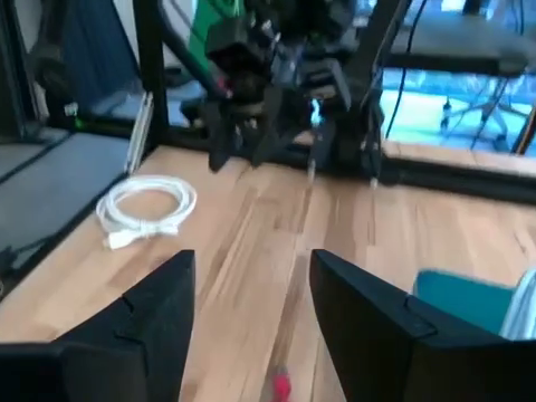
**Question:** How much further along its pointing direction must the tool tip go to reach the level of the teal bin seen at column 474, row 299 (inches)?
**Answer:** 8.5 inches

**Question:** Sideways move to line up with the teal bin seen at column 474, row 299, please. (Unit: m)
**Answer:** 0.248 metres right

